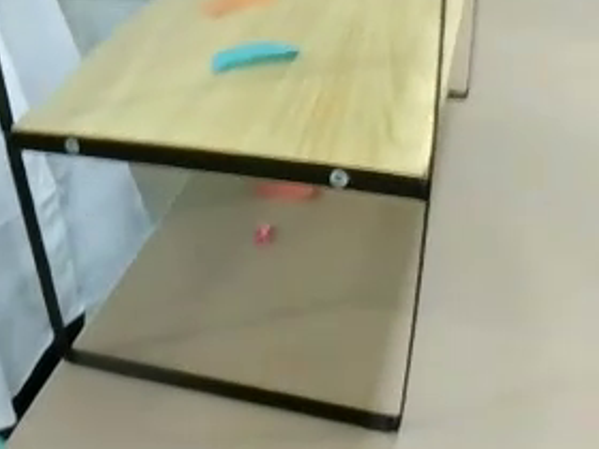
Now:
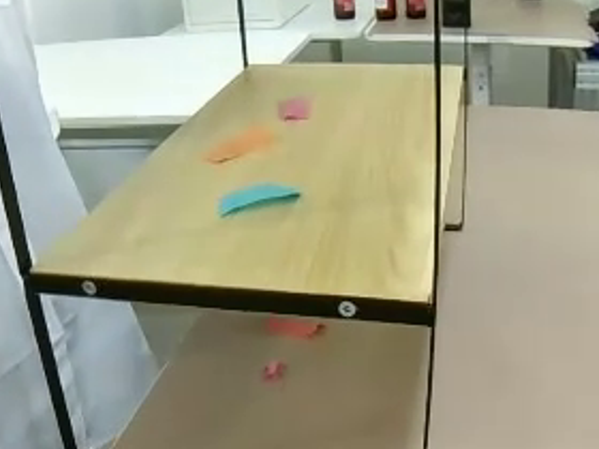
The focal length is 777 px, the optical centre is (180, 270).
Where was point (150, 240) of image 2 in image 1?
[139, 97]
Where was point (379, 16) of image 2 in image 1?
out of view
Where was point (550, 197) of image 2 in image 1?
[560, 73]
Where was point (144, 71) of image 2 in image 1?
out of view
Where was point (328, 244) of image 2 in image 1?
[324, 108]
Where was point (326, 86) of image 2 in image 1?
out of view
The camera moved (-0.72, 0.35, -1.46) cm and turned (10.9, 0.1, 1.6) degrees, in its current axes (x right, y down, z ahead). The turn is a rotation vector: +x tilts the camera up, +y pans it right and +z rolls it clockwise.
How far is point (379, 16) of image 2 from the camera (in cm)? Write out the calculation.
Same point in image 1: out of view, so can't triangulate
Estimated depth: about 207.8 cm
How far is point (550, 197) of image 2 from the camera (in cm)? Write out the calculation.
Same point in image 1: (560, 73)
Lens distortion: too large to triangulate
Estimated depth: about 75.0 cm
